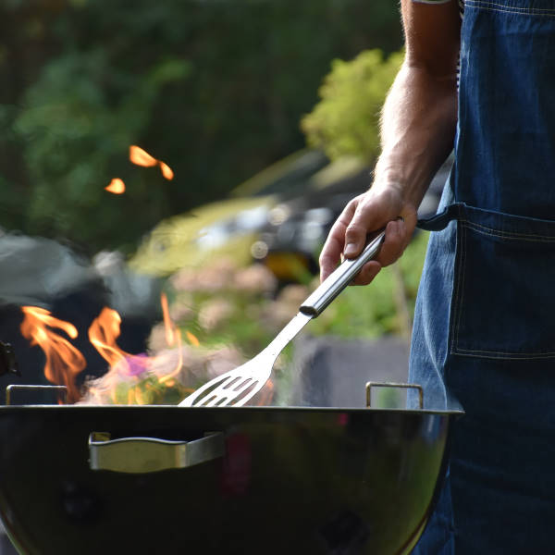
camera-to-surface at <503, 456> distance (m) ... 1.86
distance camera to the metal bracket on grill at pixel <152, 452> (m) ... 1.54
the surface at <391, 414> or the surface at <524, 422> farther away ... surface at <524, 422>
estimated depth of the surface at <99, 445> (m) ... 1.54
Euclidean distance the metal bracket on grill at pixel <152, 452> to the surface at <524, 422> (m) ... 0.59
